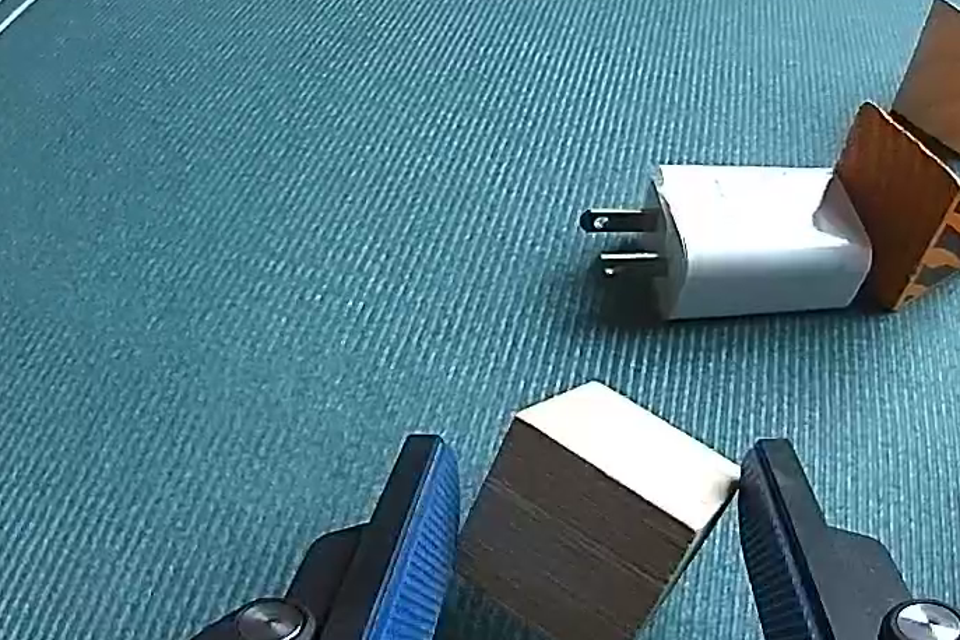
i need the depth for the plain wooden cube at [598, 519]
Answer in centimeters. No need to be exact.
Looks like 11 cm.
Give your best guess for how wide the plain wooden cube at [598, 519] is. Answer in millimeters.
30 mm or so.
